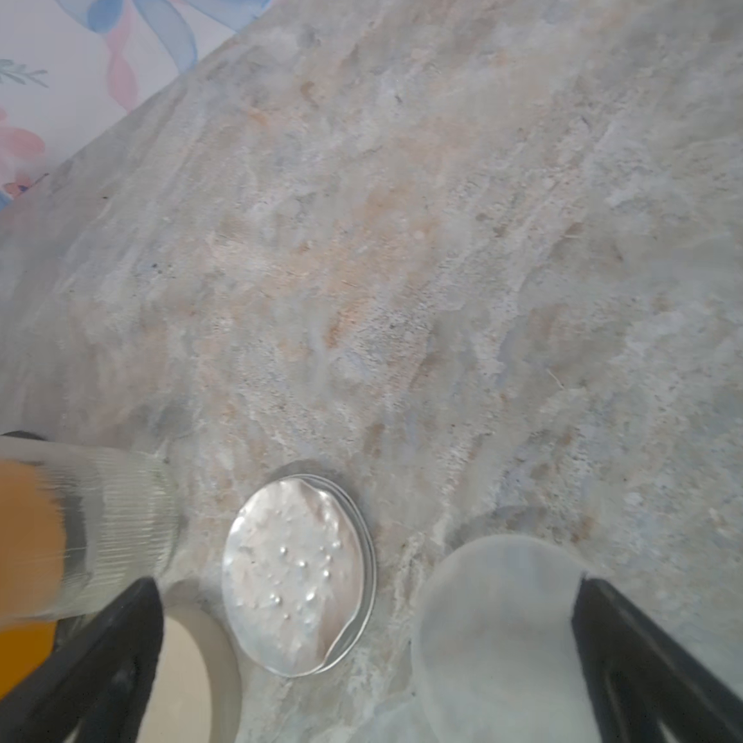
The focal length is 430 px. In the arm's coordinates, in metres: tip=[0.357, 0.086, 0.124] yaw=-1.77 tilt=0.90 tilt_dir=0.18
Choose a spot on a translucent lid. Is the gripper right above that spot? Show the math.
Translucent lid: at (495, 612)
Going straight down, the gripper lands at: (485, 568)
Offset right in the image ≈ 0.003 m
Offset up in the image ≈ -0.016 m
Image right, in the arm's axes = (cos(yaw), sin(yaw)) = (cos(-1.77), sin(-1.77)) = (-0.198, -0.980)
Image up, in the arm's axes = (-sin(yaw), cos(yaw)) = (0.980, -0.198)
Move = offset right × image right + offset up × image up = 0.003 × (-0.198, -0.980) + (-0.016) × (0.980, -0.198) = (-0.016, 0.000) m
Target = tip + move = (0.357, 0.086) + (-0.016, 0.000) = (0.341, 0.086) m
Length of the move = √((-0.016)² + 0.000²) = 0.016 m
Lined up (within 0.02 m)? 0.016 < 0.02, so yes
